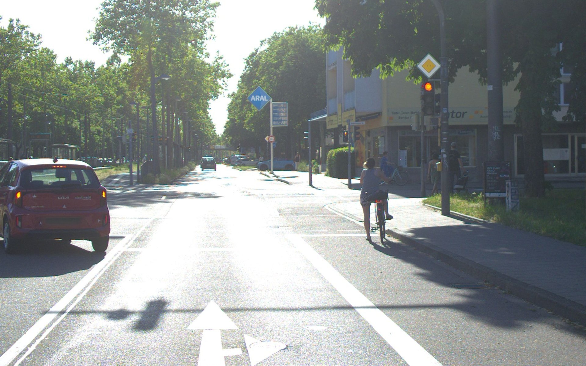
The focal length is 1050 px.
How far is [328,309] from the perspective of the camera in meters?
10.8

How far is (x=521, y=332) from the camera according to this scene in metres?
9.51

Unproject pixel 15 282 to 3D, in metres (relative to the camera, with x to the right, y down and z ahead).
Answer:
(-3.36, 1.25, 12.72)

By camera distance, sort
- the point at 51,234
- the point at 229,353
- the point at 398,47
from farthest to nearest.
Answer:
the point at 398,47 > the point at 51,234 > the point at 229,353

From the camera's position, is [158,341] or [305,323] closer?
[158,341]

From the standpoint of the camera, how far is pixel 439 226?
20605 mm

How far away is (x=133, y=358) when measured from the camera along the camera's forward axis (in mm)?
8109

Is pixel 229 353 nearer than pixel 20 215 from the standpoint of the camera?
Yes

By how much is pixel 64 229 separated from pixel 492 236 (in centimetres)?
720

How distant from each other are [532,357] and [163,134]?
57.1 metres

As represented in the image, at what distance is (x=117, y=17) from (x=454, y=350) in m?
56.1

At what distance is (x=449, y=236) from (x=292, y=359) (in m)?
10.7

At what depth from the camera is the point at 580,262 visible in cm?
1393

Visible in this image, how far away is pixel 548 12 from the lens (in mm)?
24909

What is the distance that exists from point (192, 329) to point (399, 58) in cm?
2117

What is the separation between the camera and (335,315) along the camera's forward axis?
34.2 feet

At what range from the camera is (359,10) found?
88.2 ft

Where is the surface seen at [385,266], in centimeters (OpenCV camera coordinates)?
(134, 123, 1488)

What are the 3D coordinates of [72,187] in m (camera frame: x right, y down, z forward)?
(-3.38, 0.13, 16.20)

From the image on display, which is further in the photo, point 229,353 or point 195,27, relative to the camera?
point 195,27

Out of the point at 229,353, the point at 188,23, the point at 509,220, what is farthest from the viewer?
the point at 188,23

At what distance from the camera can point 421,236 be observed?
736 inches

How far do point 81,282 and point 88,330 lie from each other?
11.6ft
